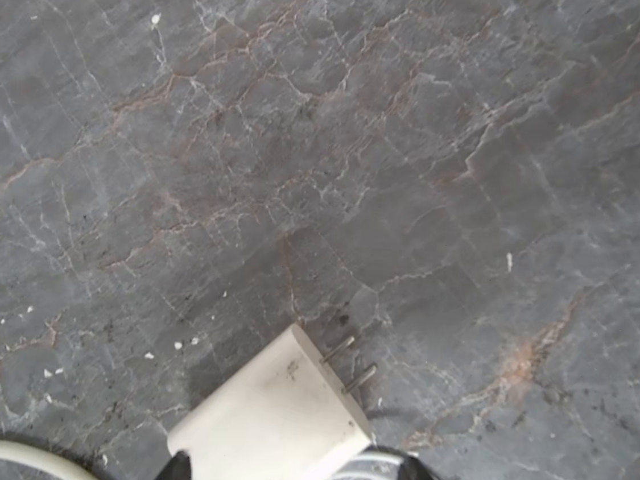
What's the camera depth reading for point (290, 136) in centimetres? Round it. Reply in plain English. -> The estimated depth of point (290, 136) from the camera is 16 centimetres.
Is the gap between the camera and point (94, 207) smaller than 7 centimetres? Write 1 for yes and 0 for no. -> 0
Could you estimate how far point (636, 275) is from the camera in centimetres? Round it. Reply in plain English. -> In this image, the depth of point (636, 275) is roughly 15 centimetres.
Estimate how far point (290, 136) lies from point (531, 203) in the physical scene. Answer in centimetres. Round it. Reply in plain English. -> The vector from point (531, 203) to point (290, 136) has a length of 10 centimetres.
